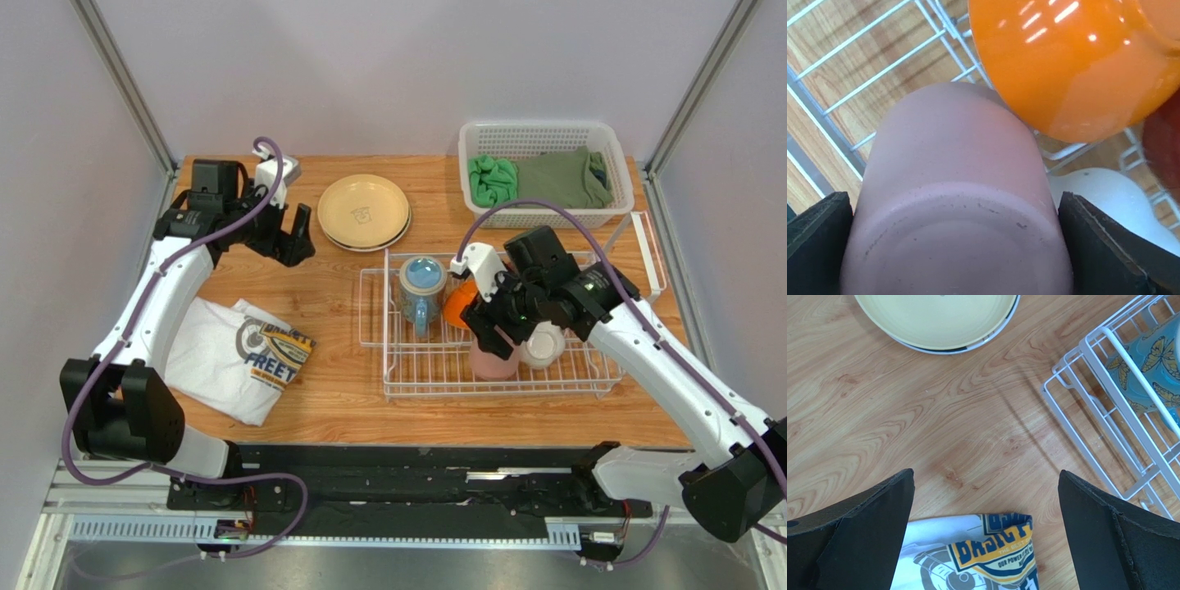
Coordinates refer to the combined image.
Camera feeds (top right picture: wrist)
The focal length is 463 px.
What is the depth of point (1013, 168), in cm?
12.6
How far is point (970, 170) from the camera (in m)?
0.117
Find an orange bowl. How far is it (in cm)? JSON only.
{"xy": [1081, 11], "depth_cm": 17.3}
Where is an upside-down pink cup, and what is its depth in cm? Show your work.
Location: (958, 237)
Endpoints: (854, 215), (1070, 266)
Size in pixels = √((1070 − 854)² + (266 − 215)²) = 222 px
Physical size ≈ 5.6 cm
Depth = focal length × physical size ÷ size in pixels = 463 × 5.6 ÷ 222 = 11.7 cm
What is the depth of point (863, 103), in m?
0.316
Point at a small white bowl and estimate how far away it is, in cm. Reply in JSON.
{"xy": [1116, 199], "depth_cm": 22.8}
